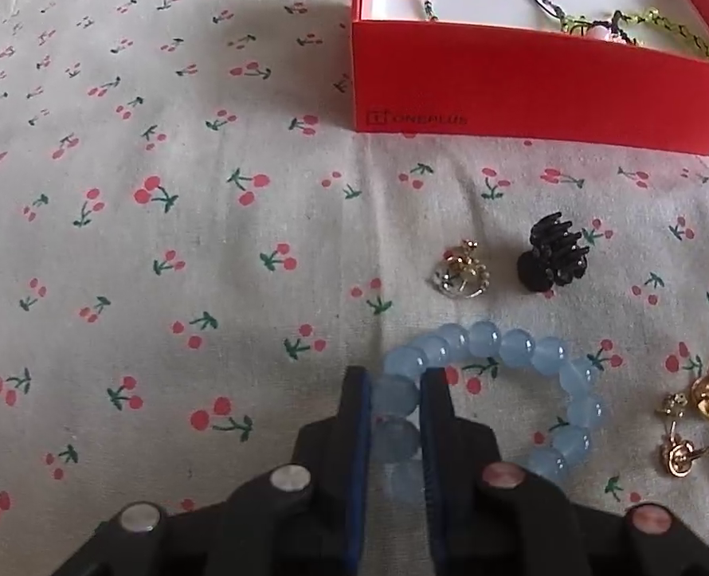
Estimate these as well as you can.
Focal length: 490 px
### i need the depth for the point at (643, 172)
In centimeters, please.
Around 18.0 cm.

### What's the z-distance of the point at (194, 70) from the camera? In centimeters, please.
About 20.6 cm.

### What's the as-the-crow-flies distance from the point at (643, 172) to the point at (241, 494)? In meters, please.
Just about 0.195 m.

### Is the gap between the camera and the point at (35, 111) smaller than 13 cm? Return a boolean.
False

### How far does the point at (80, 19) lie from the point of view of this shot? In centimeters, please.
The point at (80, 19) sits about 24.1 cm away.

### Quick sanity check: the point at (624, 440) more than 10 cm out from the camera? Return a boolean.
True

